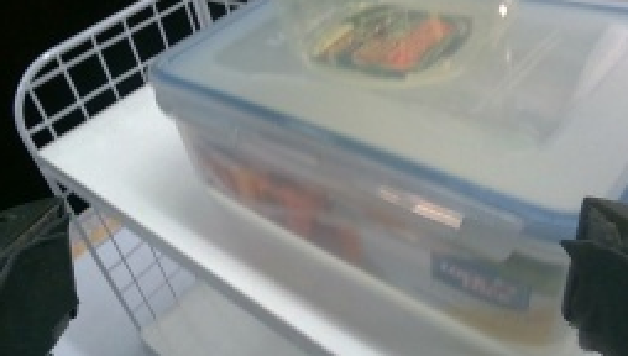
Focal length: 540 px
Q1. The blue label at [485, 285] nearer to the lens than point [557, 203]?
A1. No.

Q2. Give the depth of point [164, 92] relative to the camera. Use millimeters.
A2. Roughly 218 mm.

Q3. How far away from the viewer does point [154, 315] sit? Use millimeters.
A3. Roughly 462 mm.

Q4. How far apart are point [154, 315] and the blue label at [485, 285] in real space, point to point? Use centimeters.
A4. Roughly 36.7 cm.

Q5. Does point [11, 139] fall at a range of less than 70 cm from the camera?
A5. No.

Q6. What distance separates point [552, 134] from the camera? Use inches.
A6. Roughly 6.2 in.

